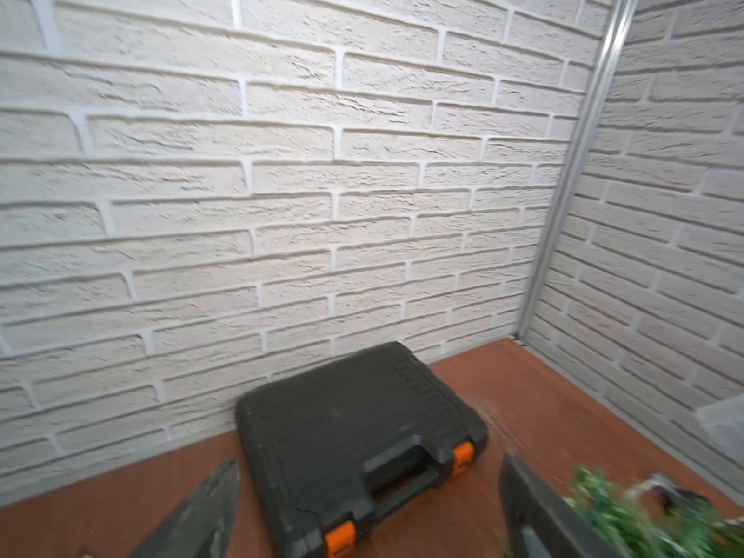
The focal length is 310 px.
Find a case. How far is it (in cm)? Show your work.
Position in the image: (357, 425)
Endpoints: (254, 489), (475, 411)
Apparent size = √((475 − 254)² + (489 − 411)²) = 234 px
Physical size ≈ 37.2 cm
Distance from the camera = focal length × physical size ÷ apparent size = 310 × 37.2 ÷ 234 = 49.3 cm
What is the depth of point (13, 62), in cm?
31.5
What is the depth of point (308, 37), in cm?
42.0
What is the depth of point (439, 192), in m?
0.63
